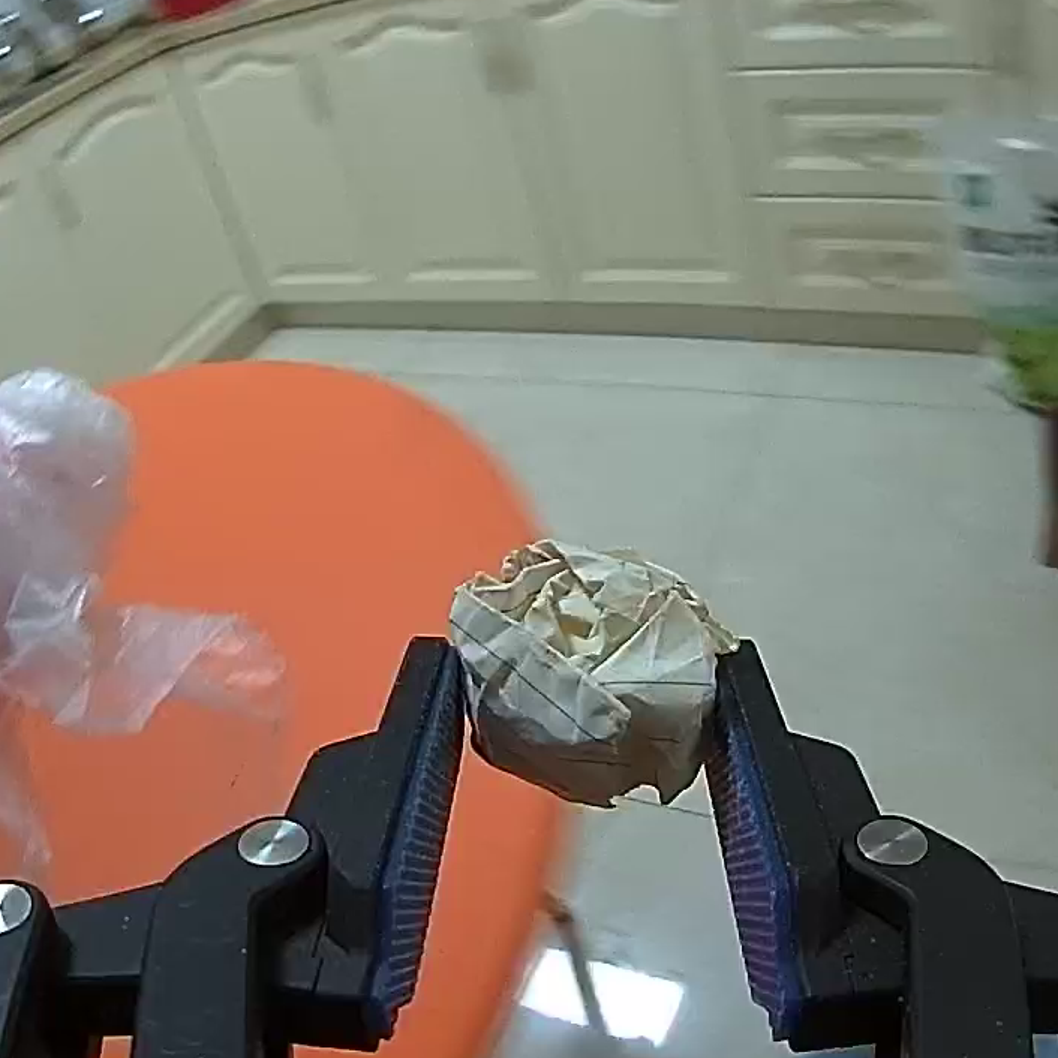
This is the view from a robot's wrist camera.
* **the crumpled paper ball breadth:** 0.03 metres
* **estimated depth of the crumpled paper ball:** 0.10 metres
